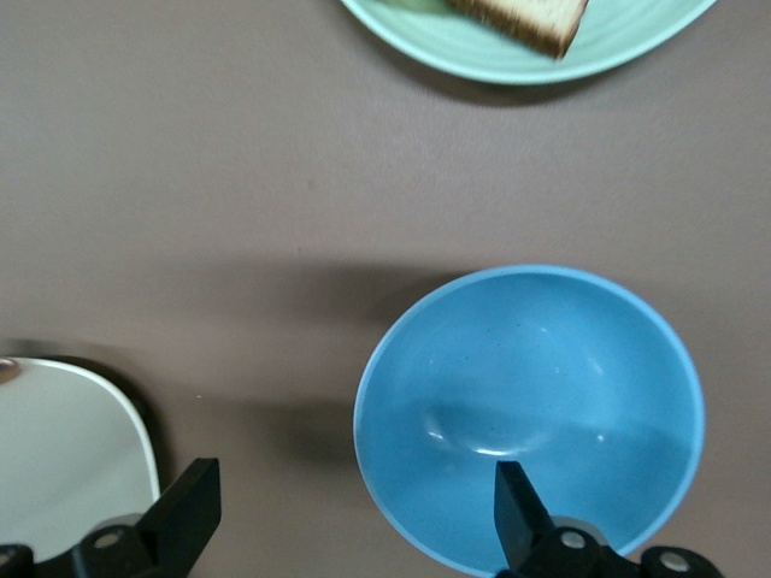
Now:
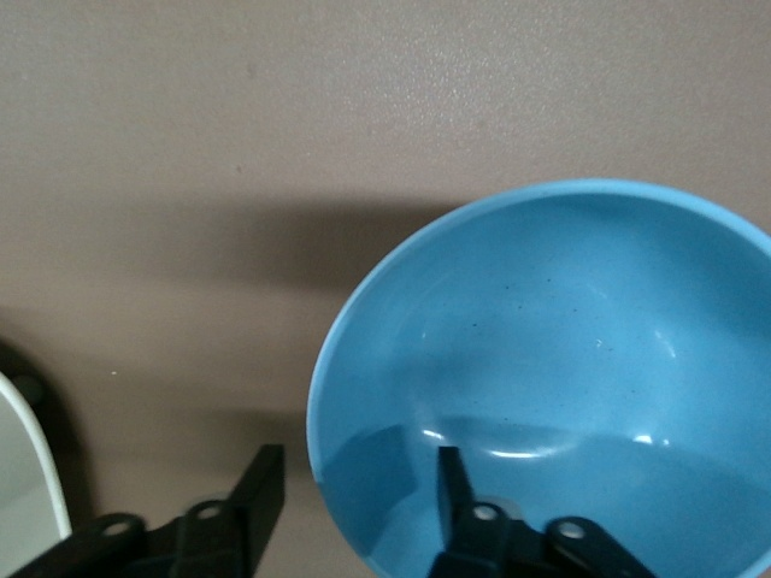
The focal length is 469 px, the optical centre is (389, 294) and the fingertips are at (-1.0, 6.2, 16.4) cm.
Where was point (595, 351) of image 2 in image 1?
[554, 374]
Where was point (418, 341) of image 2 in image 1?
[427, 368]
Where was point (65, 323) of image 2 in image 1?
[166, 359]
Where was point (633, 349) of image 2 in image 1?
[579, 373]
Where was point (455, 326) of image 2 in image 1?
[453, 358]
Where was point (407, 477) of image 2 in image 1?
[421, 466]
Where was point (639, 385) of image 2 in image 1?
[585, 397]
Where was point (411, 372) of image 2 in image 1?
[421, 390]
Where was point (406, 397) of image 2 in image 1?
[418, 409]
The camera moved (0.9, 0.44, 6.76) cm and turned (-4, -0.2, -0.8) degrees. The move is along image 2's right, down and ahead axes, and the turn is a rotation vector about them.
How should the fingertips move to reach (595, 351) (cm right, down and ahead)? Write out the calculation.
In image 1: (554, 374)
Lens distortion: small
With the camera's turn undone = (554, 374) rotated by (4, 0.2, 0.8) degrees = (553, 343)
Disparity in x = 553 − 595 = -42 px
Pixels from centre = 553 − 389 = 164 px
Depth = (focal length × move right − pixels from centre × move ahead) ÷ disparity = (469 × 0.9 − 164 × 6.76) ÷ (-42) = (422.1 − 1108.64) ÷ (-42) = -686.54 ÷ (-42) = 16.3 cm
Right of the camera = (x − centre x) × depth ÷ focal length = (595 − 389) × 16.3 ÷ 469 = 7.2 cm
Down from the camera = (y − centre y) × depth ÷ focal length = (351 − 294) × 16.3 ÷ 469 = 2.0 cm
Offset = (right, down, depth) − fingertips = (7.2, 2.0, 16.3) − (-1.0, 6.2, 16.4) = (8.2, -4.2, -0.1) cm
If I closed now, would that point be between the fingertips? no
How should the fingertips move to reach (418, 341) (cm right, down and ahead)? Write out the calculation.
In image 1: (427, 368)
Lens distortion: small
With the camera's turn undone = (427, 368) rotated by (4, 0.2, 0.8) degrees = (428, 335)
Disparity in x = 428 − 418 = 10 px
Pixels from centre = 428 − 389 = 39 px
Depth = (focal length × move right − pixels from centre × move ahead) ÷ disparity = (469 × 0.9 − 39 × 6.76) ÷ 10 = (422.1 − 263.64) ÷ 10 = 158.46 ÷ 10 = 15.8 cm
Right of the camera = (x − centre x) × depth ÷ focal length = (418 − 389) × 15.8 ÷ 469 = 1.0 cm
Down from the camera = (y − centre y) × depth ÷ focal length = (341 − 294) × 15.8 ÷ 469 = 1.6 cm
Offset = (right, down, depth) − fingertips = (1.0, 1.6, 15.8) − (-1.0, 6.2, 16.4) = (2.0, -4.6, -0.6) cm
If I closed now, would that point be between the fingertips? no
